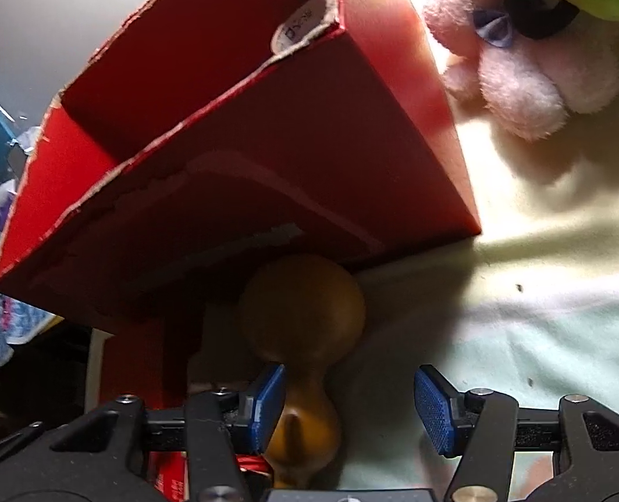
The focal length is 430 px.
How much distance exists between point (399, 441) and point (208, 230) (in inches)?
4.96

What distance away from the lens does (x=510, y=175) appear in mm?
194

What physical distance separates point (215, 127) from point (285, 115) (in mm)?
22

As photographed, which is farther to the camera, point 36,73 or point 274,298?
point 36,73

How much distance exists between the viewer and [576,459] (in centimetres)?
5.6

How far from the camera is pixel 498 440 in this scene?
6.9 cm

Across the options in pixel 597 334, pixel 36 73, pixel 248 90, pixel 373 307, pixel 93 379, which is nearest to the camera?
pixel 248 90

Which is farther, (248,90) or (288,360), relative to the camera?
(288,360)

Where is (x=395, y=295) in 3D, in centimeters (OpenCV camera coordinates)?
(4.1, 2.2, 20.7)

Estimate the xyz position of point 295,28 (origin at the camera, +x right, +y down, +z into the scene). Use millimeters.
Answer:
(-12, -153, 271)

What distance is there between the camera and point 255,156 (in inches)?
5.66

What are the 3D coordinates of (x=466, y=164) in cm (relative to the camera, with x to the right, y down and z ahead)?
(8.1, -4.6, 21.1)

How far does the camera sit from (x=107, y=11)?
616 millimetres

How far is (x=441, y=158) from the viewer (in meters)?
0.155

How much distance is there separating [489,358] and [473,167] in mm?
98

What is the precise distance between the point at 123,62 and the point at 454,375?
32.6 centimetres

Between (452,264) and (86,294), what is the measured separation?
0.215 metres

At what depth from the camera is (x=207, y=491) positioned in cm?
5.7

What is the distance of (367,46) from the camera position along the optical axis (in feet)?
0.376

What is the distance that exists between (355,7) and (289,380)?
5.95 inches

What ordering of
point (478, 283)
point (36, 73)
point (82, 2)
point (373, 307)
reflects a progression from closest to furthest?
point (478, 283) → point (373, 307) → point (82, 2) → point (36, 73)

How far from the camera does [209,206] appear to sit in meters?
0.169

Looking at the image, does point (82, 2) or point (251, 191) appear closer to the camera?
point (251, 191)
